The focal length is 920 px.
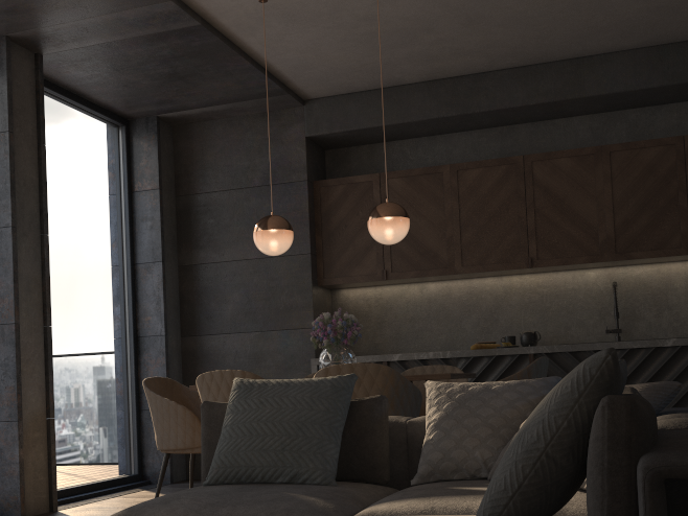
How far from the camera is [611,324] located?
282 inches

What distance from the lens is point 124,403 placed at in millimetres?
7263

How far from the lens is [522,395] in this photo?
3338 millimetres

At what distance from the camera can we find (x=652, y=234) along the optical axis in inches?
269

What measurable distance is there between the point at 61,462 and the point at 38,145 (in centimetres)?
219

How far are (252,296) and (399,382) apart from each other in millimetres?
3377

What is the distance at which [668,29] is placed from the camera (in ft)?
21.5

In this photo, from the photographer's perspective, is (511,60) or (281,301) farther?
(281,301)

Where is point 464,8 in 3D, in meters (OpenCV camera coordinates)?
(0.75, -1.55, 6.00)

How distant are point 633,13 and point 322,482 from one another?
4.30 metres

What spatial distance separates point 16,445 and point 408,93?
3.95 m

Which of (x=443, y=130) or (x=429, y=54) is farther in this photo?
(x=443, y=130)

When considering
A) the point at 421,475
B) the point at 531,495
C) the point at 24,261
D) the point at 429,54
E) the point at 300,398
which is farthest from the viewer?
the point at 429,54

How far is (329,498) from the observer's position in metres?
2.96

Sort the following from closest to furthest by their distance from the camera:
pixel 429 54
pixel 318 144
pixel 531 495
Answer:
pixel 531 495
pixel 429 54
pixel 318 144

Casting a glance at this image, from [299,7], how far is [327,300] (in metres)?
2.71

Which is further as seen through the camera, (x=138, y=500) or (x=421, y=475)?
(x=138, y=500)

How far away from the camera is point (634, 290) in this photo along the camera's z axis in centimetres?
715

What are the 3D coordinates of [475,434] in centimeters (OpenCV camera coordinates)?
(46, 62, 323)

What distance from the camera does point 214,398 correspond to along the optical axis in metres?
4.57

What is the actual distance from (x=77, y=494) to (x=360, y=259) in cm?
284

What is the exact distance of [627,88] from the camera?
687 centimetres

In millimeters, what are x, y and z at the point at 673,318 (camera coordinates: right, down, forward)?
(2480, 459, 7039)
